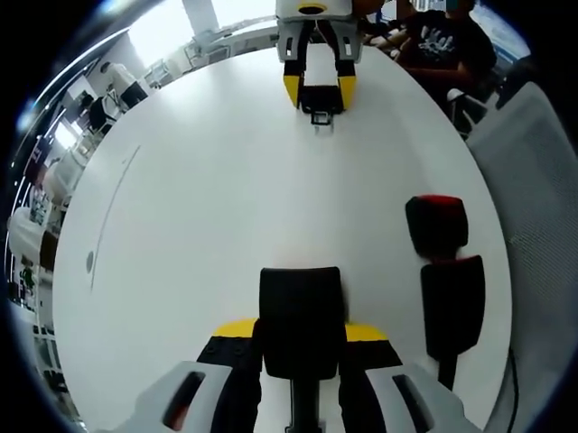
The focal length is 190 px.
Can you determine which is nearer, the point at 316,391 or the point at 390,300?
the point at 316,391

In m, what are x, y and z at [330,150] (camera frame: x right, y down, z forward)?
(0.035, -0.086, 0.194)

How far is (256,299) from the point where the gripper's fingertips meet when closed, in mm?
49

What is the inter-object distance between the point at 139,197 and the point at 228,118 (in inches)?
7.11

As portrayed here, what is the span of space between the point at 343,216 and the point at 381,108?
0.190m

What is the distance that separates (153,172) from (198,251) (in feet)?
0.574

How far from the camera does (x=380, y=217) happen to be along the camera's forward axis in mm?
160

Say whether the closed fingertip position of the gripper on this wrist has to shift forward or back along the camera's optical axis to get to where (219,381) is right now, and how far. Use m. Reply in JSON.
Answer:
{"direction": "back", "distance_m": 0.070}

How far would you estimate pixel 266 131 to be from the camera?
8.53 inches

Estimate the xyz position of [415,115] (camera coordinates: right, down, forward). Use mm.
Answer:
(177, -173, 211)

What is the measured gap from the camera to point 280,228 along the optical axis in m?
0.167

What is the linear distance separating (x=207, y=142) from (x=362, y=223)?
0.745 ft

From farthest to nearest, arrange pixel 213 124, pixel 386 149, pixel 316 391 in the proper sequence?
pixel 213 124, pixel 386 149, pixel 316 391

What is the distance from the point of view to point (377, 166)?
18.0cm

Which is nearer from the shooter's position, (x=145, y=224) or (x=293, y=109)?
(x=145, y=224)

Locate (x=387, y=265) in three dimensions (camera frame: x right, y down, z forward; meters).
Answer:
(0.074, 0.030, 0.145)

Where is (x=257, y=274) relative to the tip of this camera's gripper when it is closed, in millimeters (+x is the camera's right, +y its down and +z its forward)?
(-37, -21, 39)

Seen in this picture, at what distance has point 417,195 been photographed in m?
0.164

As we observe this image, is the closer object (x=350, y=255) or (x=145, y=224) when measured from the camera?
(x=350, y=255)

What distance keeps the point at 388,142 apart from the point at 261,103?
19.6 centimetres

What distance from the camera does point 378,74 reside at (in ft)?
0.871

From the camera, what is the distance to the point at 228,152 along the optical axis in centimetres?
21.1

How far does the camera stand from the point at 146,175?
0.741ft

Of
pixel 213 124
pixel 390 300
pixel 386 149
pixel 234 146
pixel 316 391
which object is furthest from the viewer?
pixel 213 124

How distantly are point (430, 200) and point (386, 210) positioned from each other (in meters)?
0.043

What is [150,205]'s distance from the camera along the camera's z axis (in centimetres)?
20.0

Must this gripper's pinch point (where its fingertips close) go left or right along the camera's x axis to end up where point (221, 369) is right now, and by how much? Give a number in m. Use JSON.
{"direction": "left", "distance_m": 0.032}
